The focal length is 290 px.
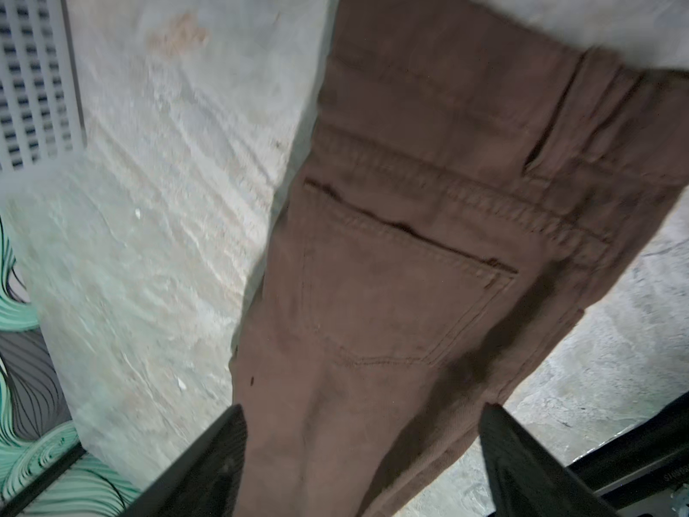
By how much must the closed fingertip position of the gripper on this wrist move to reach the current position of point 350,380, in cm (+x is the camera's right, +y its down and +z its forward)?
(0.2, 5.0, 16.1)

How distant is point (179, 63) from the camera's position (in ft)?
0.71

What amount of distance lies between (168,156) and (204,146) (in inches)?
1.78

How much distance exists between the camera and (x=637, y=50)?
0.12 metres

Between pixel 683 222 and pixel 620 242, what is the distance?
0.05m

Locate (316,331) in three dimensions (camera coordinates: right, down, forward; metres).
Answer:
(-0.021, 0.053, 0.228)

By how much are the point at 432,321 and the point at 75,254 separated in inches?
17.71

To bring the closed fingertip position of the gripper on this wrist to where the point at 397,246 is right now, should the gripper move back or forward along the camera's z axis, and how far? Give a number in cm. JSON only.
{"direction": "forward", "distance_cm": 8.0}

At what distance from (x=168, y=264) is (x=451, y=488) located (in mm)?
374

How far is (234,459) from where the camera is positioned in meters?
0.09

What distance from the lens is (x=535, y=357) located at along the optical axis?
0.17 meters

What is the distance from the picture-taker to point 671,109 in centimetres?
10.8

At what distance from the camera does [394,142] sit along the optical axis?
0.486 feet

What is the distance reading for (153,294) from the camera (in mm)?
362

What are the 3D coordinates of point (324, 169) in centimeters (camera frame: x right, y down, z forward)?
(-1.1, -4.8, 16.6)

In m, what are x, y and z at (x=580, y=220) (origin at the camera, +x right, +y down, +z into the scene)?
(0.115, -0.017, 0.134)

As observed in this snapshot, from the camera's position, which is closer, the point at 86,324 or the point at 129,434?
the point at 86,324

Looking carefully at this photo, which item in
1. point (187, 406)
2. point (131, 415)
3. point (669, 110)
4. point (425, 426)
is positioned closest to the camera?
point (669, 110)

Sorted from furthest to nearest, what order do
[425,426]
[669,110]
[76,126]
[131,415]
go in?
1. [131,415]
2. [76,126]
3. [425,426]
4. [669,110]

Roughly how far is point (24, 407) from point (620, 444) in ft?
3.17

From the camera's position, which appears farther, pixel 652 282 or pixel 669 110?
pixel 652 282

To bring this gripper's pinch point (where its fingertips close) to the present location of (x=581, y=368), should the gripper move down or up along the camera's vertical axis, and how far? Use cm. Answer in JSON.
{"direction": "down", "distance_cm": 2.3}

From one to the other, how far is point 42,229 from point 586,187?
568 mm

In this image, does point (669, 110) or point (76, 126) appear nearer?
point (669, 110)

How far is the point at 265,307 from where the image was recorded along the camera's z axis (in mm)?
239

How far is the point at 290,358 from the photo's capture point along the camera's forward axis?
266mm

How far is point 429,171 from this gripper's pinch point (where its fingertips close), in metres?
0.12
